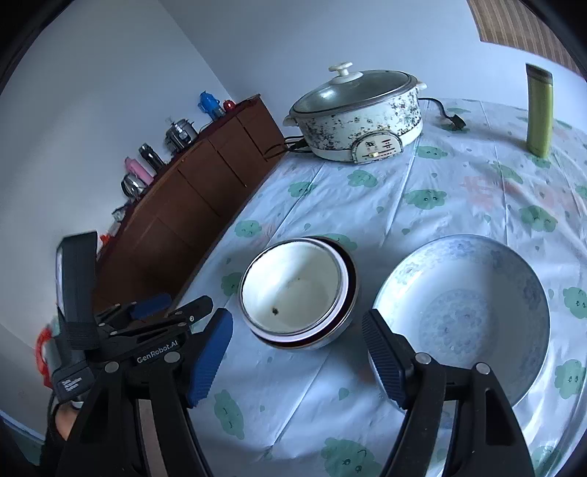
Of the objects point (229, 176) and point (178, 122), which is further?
point (229, 176)

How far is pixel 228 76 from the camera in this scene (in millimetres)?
1841

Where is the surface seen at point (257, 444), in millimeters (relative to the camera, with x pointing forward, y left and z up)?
(186, 44, -221)

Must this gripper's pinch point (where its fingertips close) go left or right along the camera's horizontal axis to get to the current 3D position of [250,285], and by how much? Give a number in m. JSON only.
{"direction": "left", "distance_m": 0.051}

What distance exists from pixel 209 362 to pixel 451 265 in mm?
223

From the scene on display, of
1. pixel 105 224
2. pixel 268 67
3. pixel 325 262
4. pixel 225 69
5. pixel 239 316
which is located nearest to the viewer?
pixel 325 262

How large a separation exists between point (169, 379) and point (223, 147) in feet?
7.030

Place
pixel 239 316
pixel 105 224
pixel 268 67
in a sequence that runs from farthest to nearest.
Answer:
pixel 268 67, pixel 105 224, pixel 239 316

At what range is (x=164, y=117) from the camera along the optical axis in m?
1.638

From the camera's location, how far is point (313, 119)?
354 mm

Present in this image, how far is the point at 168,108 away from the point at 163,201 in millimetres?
1046

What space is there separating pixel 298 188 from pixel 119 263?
1661mm

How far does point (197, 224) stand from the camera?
6.071ft

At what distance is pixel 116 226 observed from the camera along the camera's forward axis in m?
1.420

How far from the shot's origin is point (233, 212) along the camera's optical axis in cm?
210.5

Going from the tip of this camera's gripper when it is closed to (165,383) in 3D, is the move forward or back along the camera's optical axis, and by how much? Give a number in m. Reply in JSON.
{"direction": "back", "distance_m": 0.070}

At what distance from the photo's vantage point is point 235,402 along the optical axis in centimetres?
23.0

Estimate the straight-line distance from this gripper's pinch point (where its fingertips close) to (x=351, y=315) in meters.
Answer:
0.083

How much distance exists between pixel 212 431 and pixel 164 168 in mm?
2041

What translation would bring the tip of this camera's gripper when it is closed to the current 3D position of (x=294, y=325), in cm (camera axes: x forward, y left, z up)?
(10.1, 0.4, -4.0)

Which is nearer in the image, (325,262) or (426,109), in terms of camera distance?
(325,262)

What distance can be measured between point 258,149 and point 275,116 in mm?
453

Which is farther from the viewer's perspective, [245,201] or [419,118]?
[245,201]

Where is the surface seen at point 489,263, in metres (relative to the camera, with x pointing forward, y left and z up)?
(0.162, -0.191, -0.011)

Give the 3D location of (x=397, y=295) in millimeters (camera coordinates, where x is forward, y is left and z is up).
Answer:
(195, -95, -40)

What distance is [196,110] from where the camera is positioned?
6.166 feet

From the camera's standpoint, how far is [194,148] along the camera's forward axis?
5.350 feet
